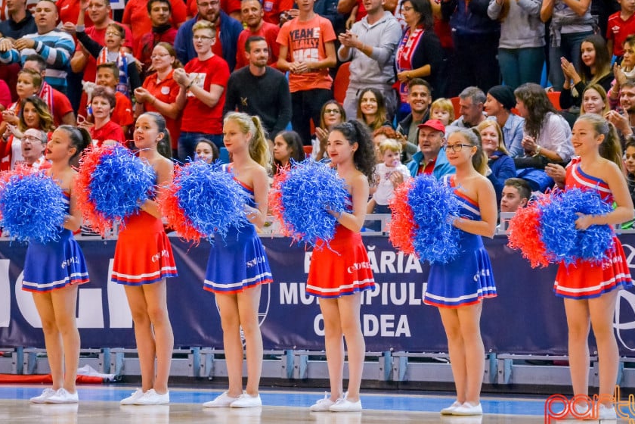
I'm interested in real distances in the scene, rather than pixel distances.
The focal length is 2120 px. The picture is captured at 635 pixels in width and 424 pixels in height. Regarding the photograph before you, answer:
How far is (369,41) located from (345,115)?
2522mm

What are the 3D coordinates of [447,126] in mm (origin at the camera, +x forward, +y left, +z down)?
(18772, -1146, -752)

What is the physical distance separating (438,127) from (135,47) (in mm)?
8972

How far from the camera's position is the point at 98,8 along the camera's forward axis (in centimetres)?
2546

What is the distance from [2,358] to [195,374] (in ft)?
7.42

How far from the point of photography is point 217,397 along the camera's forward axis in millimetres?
14723

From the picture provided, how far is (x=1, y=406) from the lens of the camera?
14.5 meters

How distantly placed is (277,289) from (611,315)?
18.0 ft

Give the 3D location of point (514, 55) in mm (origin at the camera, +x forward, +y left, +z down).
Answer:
(21573, -2000, -1585)

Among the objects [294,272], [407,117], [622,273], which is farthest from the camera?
[407,117]

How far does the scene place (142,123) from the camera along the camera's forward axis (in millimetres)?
14502

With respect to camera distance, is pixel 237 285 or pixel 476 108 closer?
pixel 237 285

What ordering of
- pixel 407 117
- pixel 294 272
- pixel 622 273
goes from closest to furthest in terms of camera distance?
1. pixel 622 273
2. pixel 294 272
3. pixel 407 117

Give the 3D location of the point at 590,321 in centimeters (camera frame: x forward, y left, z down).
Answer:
(1323, -170, 68)

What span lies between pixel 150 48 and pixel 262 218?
38.1 ft

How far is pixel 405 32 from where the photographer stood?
21739mm

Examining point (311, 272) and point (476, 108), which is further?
point (476, 108)

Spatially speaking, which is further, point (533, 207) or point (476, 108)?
point (476, 108)

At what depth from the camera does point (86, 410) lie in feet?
45.2

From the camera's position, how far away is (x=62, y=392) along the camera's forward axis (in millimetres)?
14616

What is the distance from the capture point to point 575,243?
40.8ft

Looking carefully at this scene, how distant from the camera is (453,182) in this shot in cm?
1377

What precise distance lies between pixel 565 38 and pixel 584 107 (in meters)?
3.58
